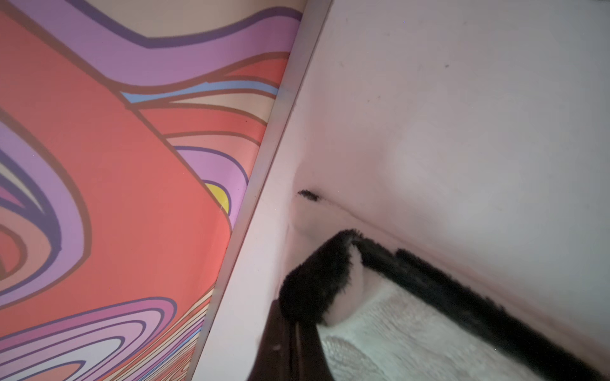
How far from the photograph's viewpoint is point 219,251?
0.28m

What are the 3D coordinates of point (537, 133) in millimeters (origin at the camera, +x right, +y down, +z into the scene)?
(88, -19, 79)

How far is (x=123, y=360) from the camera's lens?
0.990ft

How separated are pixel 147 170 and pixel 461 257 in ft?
0.66

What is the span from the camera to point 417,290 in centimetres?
10.8

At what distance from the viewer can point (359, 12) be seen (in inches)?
4.52

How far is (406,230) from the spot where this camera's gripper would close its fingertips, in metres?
0.07

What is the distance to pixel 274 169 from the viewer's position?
0.585 ft

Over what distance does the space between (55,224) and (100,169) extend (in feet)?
0.15

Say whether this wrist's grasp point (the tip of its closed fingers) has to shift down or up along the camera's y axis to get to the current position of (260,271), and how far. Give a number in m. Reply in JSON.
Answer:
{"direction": "down", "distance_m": 0.025}

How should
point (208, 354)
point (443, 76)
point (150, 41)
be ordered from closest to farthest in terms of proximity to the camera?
1. point (443, 76)
2. point (150, 41)
3. point (208, 354)

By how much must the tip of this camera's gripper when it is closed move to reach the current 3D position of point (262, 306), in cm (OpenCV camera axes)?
(-3.9, 6.1, 12.6)

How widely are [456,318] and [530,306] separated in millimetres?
27

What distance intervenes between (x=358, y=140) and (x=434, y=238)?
6.3cm

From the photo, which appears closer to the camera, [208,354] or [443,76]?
[443,76]

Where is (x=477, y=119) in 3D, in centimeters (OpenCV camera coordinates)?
(7.5, -2.8, 8.9)

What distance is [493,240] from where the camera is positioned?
0.09 m

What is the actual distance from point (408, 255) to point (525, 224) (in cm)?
4.7

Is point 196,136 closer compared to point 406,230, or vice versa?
point 406,230

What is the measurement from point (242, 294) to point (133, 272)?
111 millimetres

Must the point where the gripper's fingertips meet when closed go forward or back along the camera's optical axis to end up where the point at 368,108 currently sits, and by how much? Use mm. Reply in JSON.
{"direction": "forward", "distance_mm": 24}

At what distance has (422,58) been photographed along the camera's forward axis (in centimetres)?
9.9

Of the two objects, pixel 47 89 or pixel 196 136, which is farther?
pixel 196 136

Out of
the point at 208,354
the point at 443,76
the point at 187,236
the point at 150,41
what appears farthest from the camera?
the point at 208,354

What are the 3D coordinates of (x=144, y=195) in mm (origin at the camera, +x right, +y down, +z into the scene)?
(-123, 4, 169)

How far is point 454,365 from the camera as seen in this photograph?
0.10m

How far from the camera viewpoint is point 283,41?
0.541ft
